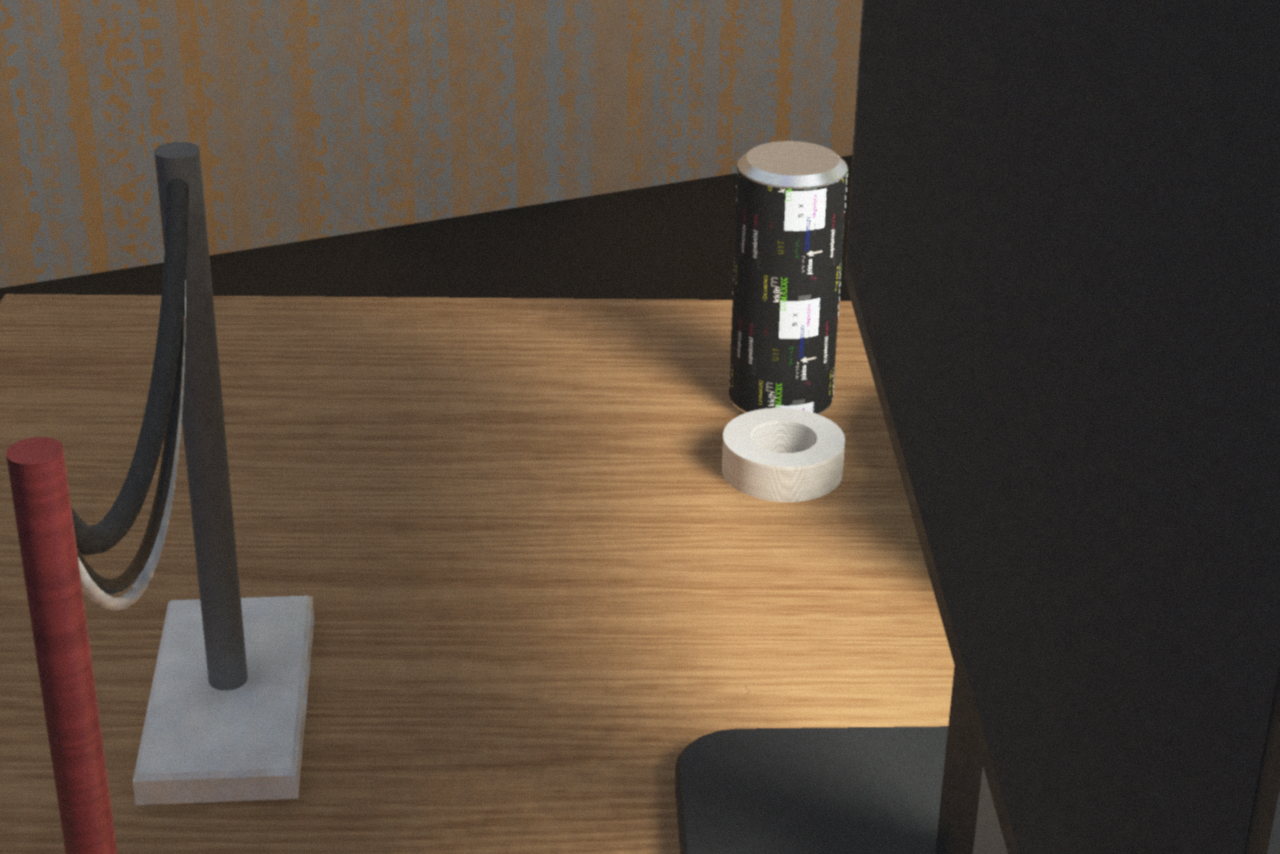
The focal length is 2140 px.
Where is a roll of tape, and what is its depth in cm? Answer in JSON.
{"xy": [783, 454], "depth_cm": 101.0}
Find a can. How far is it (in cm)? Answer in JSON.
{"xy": [786, 276], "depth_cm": 103.2}
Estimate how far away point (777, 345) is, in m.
1.050
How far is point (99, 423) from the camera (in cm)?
106.7
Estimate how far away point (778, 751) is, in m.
0.824
